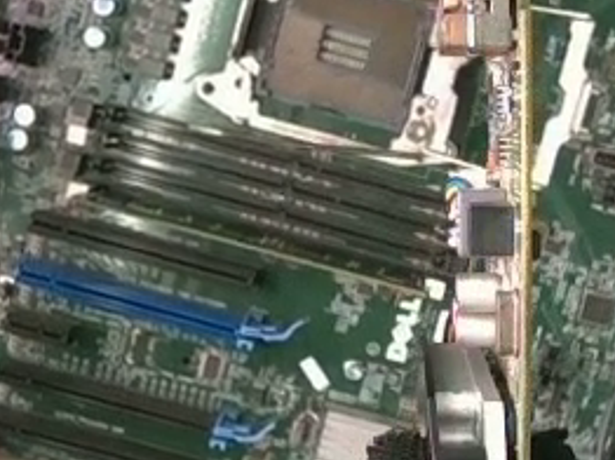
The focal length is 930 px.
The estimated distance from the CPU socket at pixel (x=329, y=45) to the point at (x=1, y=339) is eighteen centimetres.
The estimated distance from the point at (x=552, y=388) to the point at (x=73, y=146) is twenty-one centimetres.
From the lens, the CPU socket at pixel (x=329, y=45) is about thirty-five centimetres away.
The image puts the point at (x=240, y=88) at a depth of thirty-six centimetres.
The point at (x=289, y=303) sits thirty-seven centimetres from the camera.
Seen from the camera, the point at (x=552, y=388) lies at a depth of thirty-six centimetres.
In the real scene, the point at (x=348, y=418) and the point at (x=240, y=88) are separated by fourteen centimetres, point to point.
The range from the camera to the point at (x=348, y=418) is thirty-seven centimetres.
